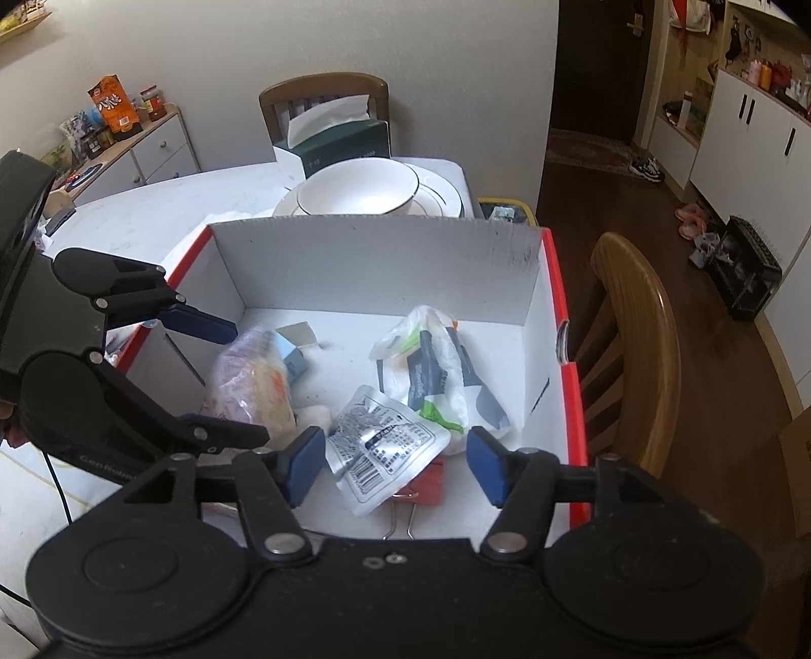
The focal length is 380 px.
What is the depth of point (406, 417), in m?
0.228
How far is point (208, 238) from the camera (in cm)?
28.3
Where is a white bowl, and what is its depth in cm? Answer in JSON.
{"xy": [360, 188], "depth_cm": 35.9}
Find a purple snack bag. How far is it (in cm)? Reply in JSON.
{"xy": [249, 386], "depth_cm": 21.4}
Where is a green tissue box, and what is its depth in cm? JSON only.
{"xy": [345, 142], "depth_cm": 45.1}
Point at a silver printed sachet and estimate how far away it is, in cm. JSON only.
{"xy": [385, 446], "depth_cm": 21.0}
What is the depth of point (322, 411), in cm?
26.4
